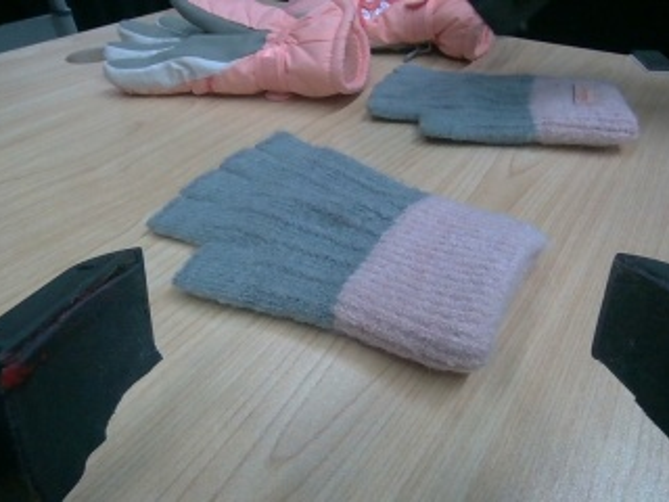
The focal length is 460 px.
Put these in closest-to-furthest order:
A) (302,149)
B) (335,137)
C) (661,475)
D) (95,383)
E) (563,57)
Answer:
(95,383) < (661,475) < (302,149) < (335,137) < (563,57)

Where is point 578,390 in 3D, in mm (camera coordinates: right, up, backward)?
(76, -44, -142)

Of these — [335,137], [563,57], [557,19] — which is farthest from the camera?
[557,19]

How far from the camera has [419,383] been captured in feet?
0.476

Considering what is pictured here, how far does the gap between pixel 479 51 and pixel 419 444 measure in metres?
0.341

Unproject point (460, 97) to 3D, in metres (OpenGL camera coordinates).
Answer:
(0.081, 0.098, -0.290)

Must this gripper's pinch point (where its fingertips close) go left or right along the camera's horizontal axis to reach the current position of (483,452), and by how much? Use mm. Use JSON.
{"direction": "right", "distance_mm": 34}

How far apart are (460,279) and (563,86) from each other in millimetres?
211

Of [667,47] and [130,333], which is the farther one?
[667,47]

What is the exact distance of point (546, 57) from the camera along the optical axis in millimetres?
383

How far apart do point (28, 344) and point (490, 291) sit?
12.7 centimetres

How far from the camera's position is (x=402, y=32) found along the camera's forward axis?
0.374 m

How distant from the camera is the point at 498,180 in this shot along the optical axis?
23.7 cm

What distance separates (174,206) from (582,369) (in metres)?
0.182

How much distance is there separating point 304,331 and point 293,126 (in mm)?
169

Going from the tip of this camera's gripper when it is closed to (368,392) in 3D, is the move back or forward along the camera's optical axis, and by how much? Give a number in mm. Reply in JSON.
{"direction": "forward", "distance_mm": 30}

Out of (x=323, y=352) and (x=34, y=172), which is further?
(x=34, y=172)

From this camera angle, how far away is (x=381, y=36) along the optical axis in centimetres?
37.9

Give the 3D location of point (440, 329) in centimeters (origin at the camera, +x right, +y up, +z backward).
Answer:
(3.3, -2.5, -14.3)

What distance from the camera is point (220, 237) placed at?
7.69 inches

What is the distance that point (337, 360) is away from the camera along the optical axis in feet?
0.501

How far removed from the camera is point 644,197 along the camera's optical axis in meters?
0.223

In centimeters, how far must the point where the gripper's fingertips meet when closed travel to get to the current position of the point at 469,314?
4.7

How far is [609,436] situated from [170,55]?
0.336 meters

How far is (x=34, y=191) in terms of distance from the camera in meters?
0.239

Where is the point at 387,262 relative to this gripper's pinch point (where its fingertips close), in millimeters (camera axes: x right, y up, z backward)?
(11, 3, -53)

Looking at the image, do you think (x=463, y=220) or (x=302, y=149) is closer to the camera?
(x=463, y=220)
